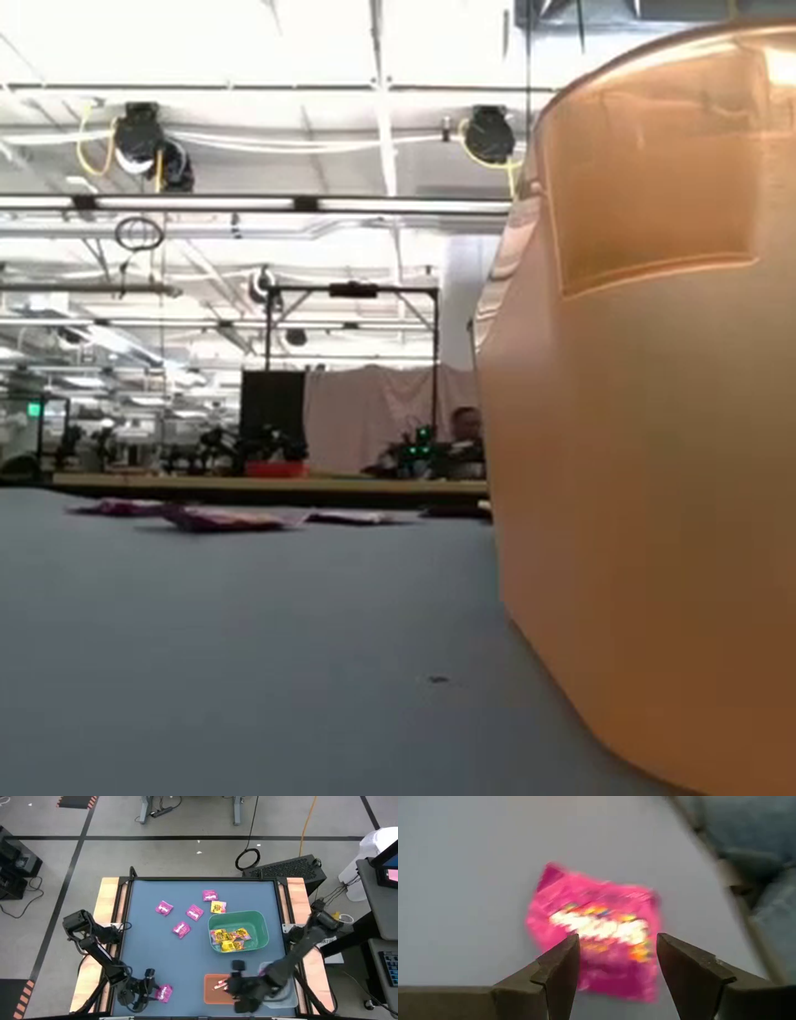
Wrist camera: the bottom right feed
Question: What is the projected distance from the fingertips to the magenta packet @ (596, 938) along the approach direction? Answer in metres.
Answer: Around 0.008 meters to go.

Question: quick check: the magenta packet @ (596, 938) left or right of the tool tip
Answer: Left, as far as I can tell.

